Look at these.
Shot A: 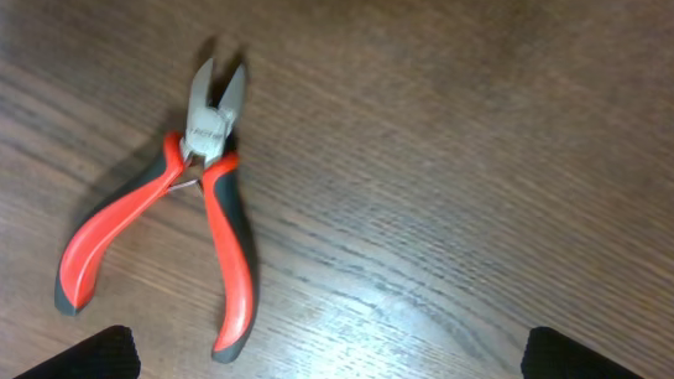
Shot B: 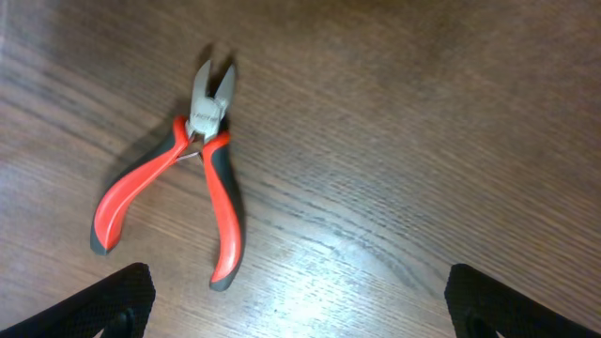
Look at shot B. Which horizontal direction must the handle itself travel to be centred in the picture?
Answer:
right
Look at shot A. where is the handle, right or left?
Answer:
left
